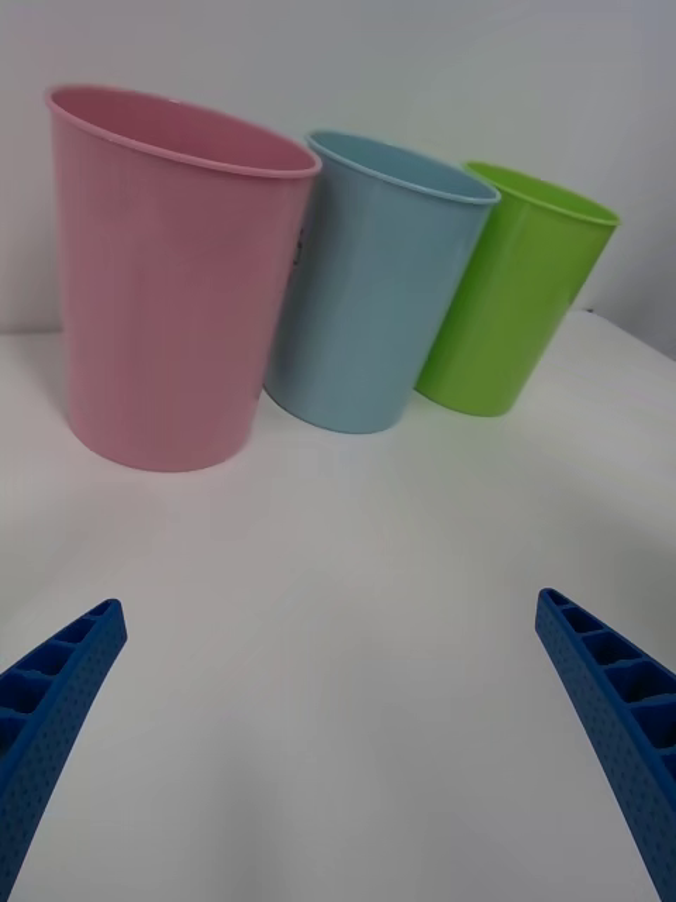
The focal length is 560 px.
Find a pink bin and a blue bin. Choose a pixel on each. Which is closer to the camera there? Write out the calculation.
Pink bin: at (168, 275), depth ≈ 32.0 cm
Blue bin: at (369, 283), depth ≈ 42.8 cm
Comparison: 32.0 < 42.8
Closer: pink bin
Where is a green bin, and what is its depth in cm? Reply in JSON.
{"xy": [517, 289], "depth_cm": 52.0}
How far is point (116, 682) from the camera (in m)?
0.284
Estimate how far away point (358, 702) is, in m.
0.309
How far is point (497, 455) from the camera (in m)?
0.558
